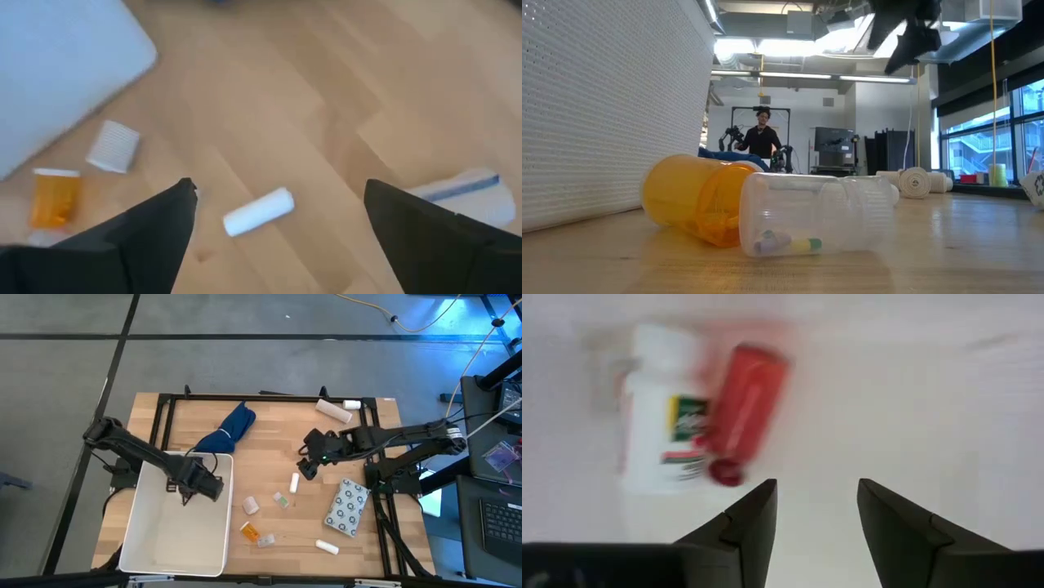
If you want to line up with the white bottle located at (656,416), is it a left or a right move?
Left.
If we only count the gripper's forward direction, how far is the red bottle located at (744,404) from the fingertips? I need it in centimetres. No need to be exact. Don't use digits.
Eight centimetres.
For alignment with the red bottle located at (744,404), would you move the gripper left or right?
Left.
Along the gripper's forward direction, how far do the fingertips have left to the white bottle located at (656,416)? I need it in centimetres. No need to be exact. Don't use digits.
Seven centimetres.
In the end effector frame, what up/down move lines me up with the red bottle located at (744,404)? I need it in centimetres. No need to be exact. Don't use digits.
Up: two centimetres.
